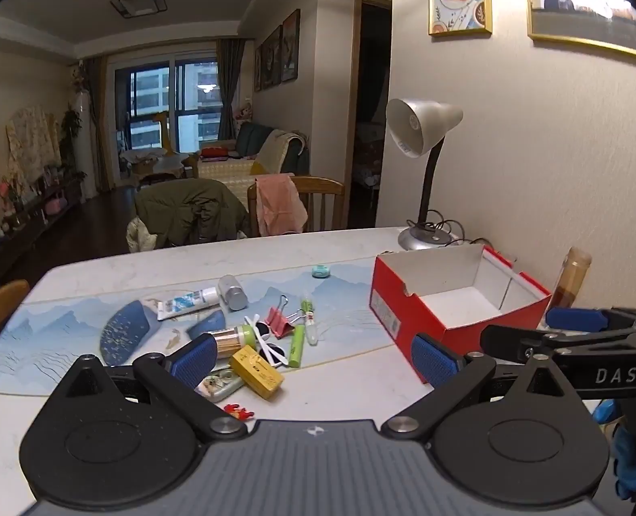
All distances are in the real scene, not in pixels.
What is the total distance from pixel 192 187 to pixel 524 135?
4.370ft

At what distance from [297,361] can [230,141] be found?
4576 millimetres

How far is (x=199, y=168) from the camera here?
2542 mm

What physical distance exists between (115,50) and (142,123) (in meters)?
1.373

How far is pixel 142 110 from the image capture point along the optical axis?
379.4cm

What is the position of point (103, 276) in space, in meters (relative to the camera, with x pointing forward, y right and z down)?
(0.597, -0.517, 0.043)

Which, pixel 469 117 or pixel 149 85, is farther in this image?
pixel 149 85

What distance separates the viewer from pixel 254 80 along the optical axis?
3.827 metres

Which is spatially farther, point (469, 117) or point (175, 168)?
point (175, 168)

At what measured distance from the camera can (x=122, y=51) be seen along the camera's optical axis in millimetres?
3041

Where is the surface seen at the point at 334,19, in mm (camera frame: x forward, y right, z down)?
(1739, 128, -1792)

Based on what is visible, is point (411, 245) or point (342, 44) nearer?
point (411, 245)

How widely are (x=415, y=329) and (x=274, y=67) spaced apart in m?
3.319

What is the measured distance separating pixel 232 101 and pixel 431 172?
443.1 cm

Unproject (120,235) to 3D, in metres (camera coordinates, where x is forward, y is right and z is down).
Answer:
(2.564, -1.973, -0.232)

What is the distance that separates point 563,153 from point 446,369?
30.83 inches

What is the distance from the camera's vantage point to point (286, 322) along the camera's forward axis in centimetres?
47.3

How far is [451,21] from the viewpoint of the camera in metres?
0.710

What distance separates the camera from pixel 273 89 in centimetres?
296.0

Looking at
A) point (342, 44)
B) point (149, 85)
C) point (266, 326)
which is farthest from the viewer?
point (149, 85)

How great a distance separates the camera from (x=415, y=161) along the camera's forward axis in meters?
1.131

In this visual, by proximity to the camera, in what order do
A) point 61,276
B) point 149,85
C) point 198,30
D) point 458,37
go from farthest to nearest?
point 149,85
point 198,30
point 458,37
point 61,276

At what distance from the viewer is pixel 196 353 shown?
0.372 feet
